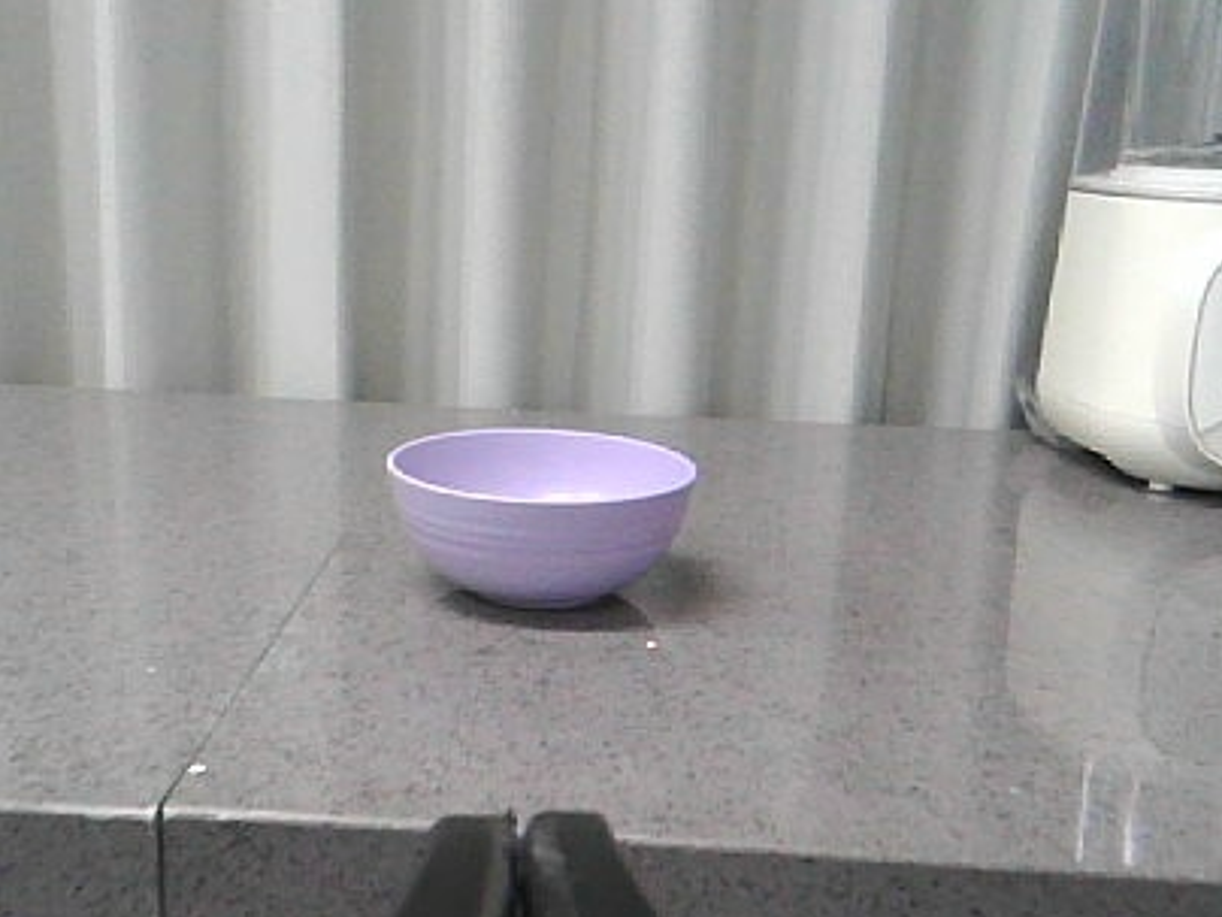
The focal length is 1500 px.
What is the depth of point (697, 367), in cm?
105.0
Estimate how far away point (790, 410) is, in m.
1.063
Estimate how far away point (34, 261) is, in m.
1.091
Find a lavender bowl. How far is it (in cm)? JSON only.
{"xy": [530, 519], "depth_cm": 58.2}
